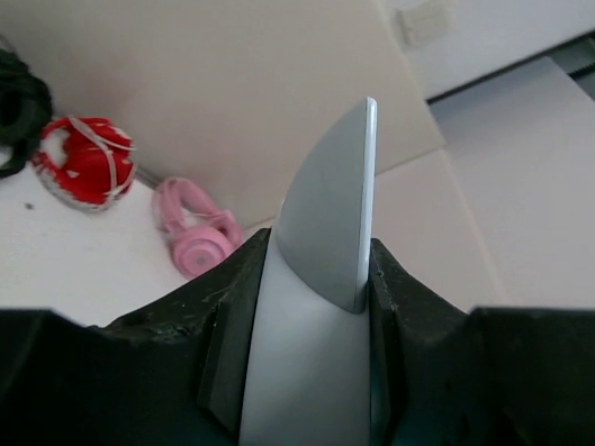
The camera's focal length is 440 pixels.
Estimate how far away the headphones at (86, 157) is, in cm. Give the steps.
Physical span ~ 14.4 cm
Opposite edges: (68, 203), (103, 118)
Apparent span = sqrt((103 - 68)**2 + (203 - 118)**2) = 92 px
Distance = focal length * physical span / apparent span = 440 * 14.4 / 92 = 68.9 cm
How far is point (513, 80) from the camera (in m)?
0.99
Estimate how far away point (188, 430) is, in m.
0.07
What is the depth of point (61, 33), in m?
0.59
